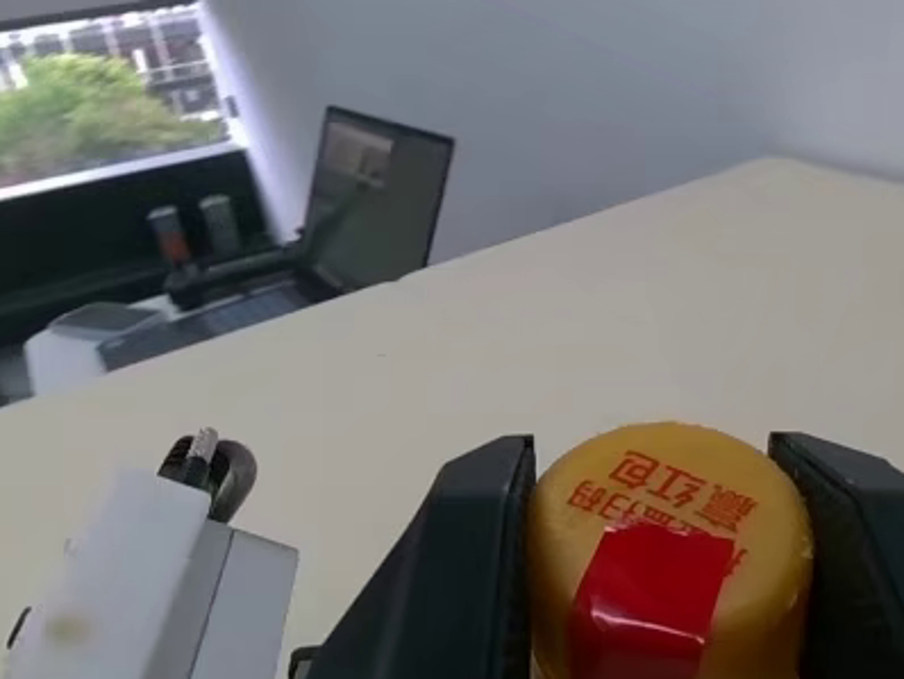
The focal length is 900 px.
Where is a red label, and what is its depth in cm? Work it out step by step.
Position in the image: (650, 587)
Edge pixels: (578, 594), (705, 636)
Apparent span = √((705 − 578)² + (636 − 594)²) = 134 px
Real span ≈ 1.1 cm
Distance from the camera = focal length × real span ÷ apparent span = 900 × 1.1 ÷ 134 = 7.4 cm
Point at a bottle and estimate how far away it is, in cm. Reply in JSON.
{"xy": [671, 666], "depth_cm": 7.5}
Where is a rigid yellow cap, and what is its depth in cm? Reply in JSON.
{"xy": [671, 546], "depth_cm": 7.9}
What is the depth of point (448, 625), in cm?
6.4
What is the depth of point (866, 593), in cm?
7.0
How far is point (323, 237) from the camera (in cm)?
102.1
